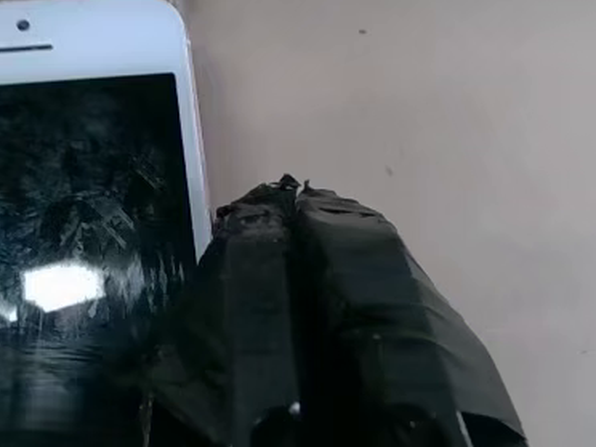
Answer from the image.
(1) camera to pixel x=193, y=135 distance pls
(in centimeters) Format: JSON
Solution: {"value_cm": 10.5}
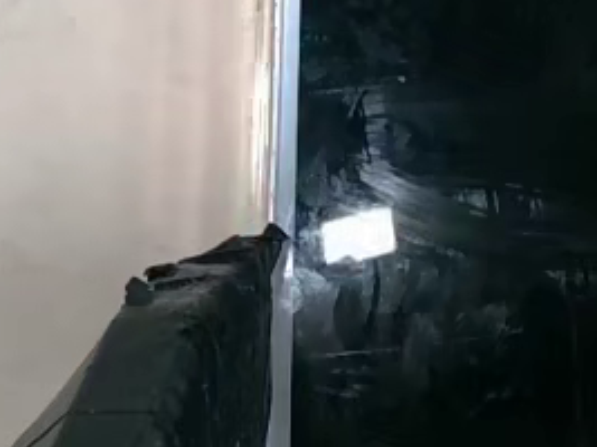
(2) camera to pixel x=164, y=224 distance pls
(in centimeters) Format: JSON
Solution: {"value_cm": 13.0}
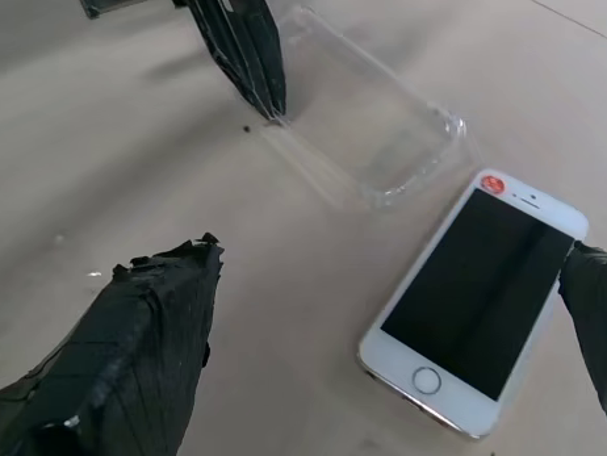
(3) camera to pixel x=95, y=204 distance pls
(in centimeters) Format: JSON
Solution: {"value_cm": 23.6}
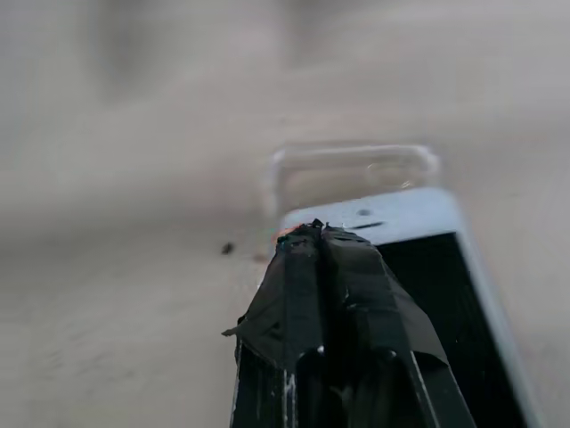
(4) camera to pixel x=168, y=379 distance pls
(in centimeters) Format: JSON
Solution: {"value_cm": 9.5}
